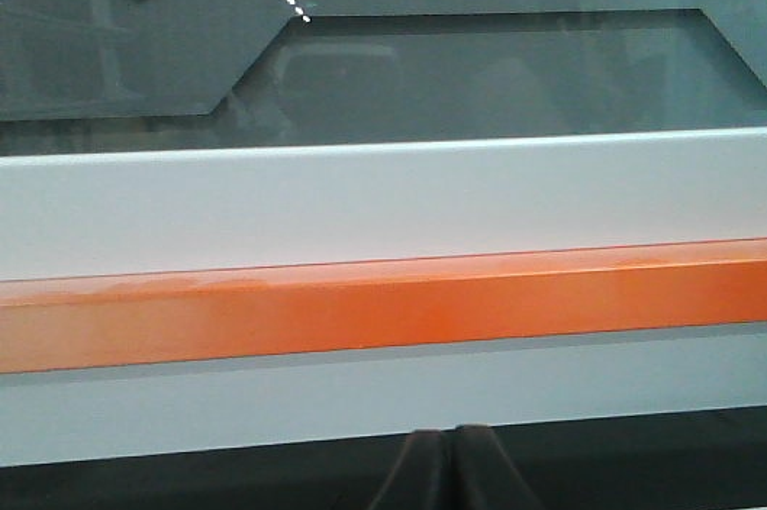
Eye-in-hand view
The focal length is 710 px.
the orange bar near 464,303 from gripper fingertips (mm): 103
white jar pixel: not in this picture
